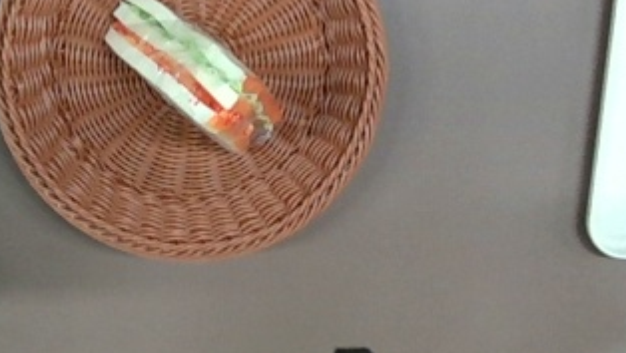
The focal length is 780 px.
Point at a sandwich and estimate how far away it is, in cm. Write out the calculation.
Position in the image: (192, 70)
Endpoints: (169, 101), (217, 42)
Apparent span = √((217 - 169)² + (101 - 42)²) = 76 px
Actual span ≈ 5.1 cm
Depth = focal length · actual span / apparent span = 780 · 5.1 / 76 = 52.3 cm
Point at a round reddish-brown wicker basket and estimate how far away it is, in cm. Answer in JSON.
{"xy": [68, 132], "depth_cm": 62.0}
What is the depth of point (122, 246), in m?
0.59
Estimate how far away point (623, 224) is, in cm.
65.6
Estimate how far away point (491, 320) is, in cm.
67.4
